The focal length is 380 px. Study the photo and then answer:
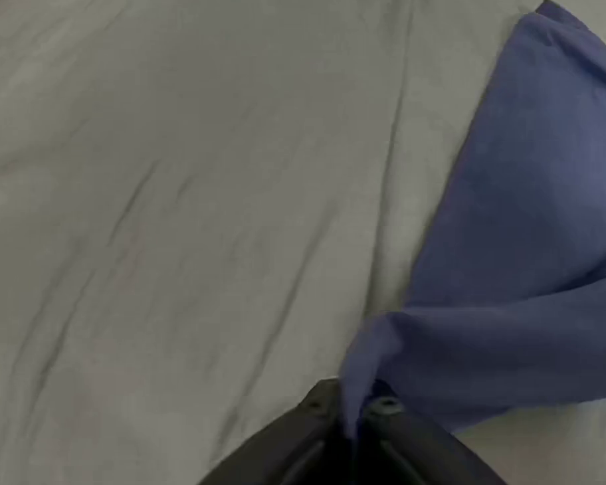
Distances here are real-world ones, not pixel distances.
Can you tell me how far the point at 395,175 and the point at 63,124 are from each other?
193 mm

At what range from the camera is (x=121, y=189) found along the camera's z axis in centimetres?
17.7

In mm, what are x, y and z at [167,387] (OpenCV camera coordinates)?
(-58, 61, 148)

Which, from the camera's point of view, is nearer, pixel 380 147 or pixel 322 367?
pixel 322 367

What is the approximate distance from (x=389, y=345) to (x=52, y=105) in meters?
0.231

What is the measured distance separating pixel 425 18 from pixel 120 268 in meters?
0.284

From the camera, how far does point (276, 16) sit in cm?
23.8

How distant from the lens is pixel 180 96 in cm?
20.2

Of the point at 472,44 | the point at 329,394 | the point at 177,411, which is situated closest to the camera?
the point at 329,394

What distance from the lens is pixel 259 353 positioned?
0.520ft

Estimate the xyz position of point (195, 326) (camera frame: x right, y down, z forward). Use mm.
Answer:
(-47, 36, 159)

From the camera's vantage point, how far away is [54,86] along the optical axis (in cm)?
19.5

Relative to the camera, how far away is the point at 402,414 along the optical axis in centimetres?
8.4

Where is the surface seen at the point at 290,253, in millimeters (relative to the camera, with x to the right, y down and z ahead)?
(-6, 5, 176)

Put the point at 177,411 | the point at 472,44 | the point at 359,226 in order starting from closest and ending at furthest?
the point at 177,411 < the point at 359,226 < the point at 472,44

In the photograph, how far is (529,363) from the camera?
16.7cm

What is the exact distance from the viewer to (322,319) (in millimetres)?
167

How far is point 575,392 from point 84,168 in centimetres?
29.9

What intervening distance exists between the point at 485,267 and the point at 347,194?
8.2 cm

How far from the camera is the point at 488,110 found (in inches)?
9.00

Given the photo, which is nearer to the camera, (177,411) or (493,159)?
(177,411)

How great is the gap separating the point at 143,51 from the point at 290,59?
9.7cm

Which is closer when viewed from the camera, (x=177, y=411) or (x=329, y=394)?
(x=329, y=394)
